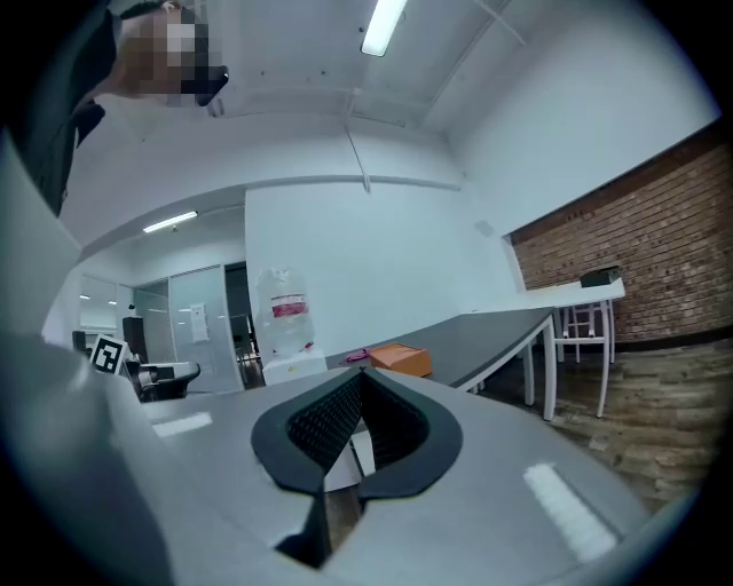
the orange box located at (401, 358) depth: 1.7 ft
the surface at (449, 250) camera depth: 4.6 ft
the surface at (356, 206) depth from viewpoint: 4.2 ft
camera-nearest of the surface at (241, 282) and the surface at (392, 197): The surface at (392, 197)
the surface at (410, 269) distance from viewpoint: 4.2 ft
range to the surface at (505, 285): 4.7 ft
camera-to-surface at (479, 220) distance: 5.1 ft
